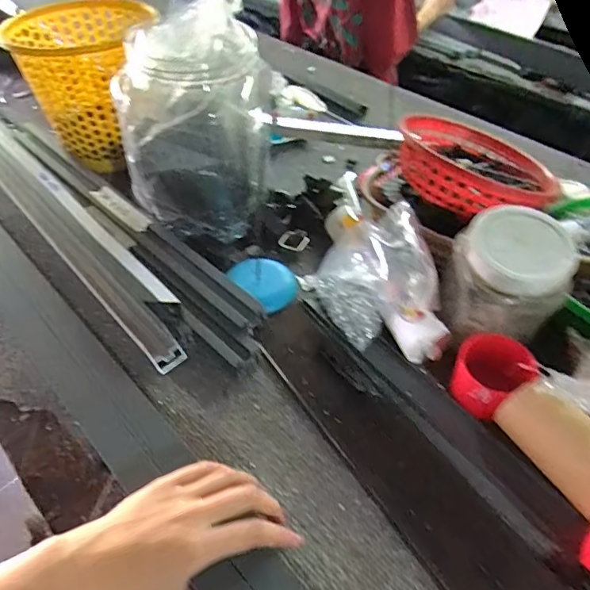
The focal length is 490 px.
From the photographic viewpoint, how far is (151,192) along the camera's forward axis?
0.612 meters

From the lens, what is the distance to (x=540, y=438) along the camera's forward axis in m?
0.389

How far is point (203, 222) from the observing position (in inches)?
24.08

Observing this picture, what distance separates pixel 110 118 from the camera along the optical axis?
0.644 m

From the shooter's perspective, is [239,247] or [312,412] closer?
[312,412]

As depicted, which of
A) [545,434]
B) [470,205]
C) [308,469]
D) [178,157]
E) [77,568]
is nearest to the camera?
[77,568]

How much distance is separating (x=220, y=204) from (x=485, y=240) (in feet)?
1.032

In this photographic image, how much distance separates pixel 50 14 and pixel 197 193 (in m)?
0.402

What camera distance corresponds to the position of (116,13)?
694mm

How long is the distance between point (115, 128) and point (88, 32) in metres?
0.191

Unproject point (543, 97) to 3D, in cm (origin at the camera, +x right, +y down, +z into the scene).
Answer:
(60.7, -48.3, 119.0)

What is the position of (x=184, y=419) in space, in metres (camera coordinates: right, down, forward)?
(-0.105, 0.118, 0.462)

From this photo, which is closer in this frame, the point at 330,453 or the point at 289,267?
the point at 330,453

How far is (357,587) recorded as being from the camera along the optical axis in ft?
1.199

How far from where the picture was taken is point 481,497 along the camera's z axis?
0.405 meters

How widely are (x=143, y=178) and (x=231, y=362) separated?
0.268m

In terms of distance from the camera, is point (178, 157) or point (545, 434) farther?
point (178, 157)

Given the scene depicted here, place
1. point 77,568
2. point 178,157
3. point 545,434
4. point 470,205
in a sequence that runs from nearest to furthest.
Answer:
point 77,568
point 545,434
point 470,205
point 178,157

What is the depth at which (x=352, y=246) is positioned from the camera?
0.513 metres

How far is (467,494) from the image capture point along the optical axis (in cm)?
40.7

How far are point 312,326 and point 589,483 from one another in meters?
0.284

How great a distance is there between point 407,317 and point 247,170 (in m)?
0.258

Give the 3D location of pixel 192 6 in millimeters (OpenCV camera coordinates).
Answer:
(-94, -264, 447)
